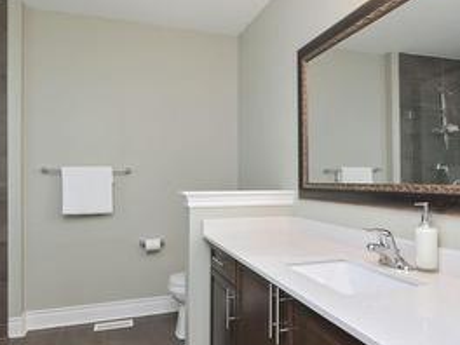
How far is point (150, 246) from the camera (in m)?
2.908
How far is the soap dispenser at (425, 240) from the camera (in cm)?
121.1
